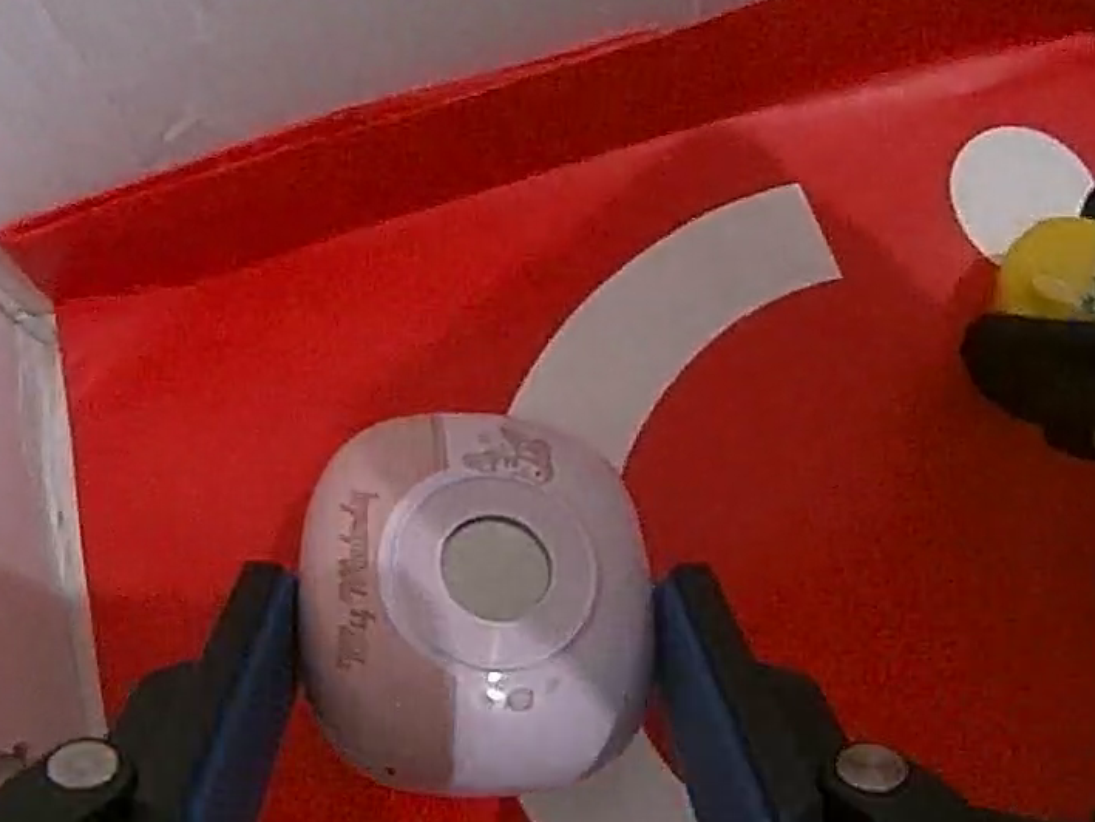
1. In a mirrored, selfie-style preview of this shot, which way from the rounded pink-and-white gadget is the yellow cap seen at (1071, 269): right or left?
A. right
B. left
B. left
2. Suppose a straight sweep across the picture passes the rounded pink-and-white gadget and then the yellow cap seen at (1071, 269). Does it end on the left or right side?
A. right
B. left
A. right
